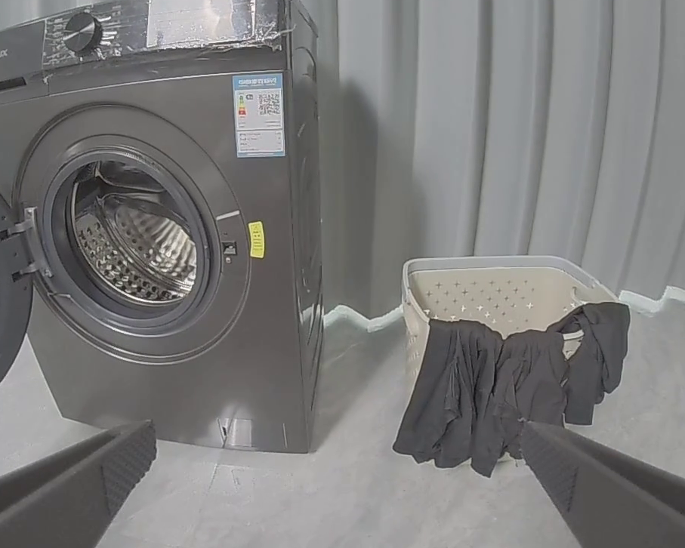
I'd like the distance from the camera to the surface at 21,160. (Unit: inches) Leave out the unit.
20.4
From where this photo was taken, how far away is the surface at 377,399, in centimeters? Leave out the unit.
93.0
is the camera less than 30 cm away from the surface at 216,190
no
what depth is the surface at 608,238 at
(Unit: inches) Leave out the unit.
44.6
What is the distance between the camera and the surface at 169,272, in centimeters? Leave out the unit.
85.7
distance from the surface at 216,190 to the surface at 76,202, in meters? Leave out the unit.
0.308
